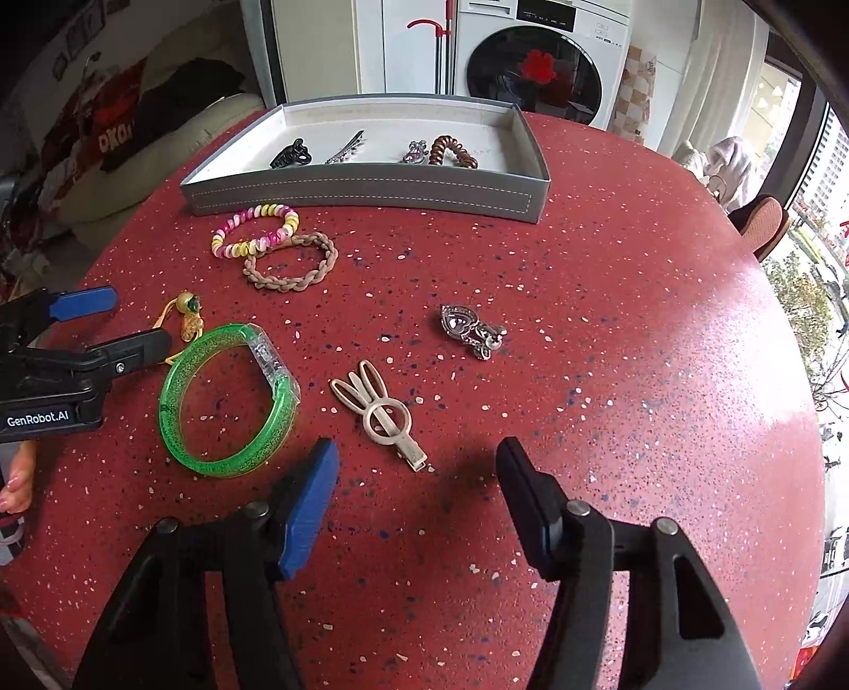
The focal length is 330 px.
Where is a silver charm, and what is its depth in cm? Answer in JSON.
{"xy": [461, 322], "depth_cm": 15.4}
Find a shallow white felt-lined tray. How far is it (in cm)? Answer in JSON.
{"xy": [508, 185], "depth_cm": 17.9}
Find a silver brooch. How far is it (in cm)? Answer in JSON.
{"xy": [419, 152], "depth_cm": 22.9}
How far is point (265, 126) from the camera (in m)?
0.277
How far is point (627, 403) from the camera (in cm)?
13.8
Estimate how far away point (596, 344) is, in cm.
15.4
